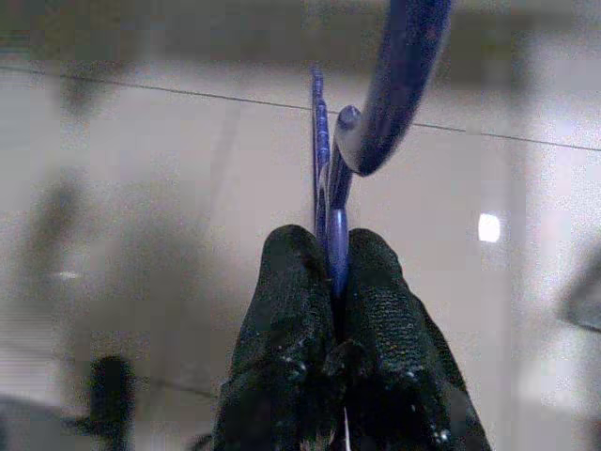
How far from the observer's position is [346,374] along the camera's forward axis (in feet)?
0.198

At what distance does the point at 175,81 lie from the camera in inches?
32.72

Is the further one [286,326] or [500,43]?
[500,43]

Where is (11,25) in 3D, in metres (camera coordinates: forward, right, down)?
(0.908, -0.693, -0.457)

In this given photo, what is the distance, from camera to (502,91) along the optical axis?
79.4 centimetres

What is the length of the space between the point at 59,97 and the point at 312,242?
97.0cm

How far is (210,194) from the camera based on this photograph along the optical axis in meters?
0.733

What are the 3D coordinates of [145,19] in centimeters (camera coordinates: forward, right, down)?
(88.4, -36.5, -46.4)

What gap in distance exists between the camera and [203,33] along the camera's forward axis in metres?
0.862

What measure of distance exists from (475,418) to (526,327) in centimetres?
66.7

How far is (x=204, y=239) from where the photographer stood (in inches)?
27.40

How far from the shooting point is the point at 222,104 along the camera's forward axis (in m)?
0.808

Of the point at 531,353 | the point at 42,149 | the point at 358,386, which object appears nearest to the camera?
the point at 358,386

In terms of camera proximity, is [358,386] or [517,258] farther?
[517,258]

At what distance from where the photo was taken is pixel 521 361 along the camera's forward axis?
23.29 inches

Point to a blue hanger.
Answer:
(395, 85)

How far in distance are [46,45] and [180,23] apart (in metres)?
0.323

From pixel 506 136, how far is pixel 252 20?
0.609m
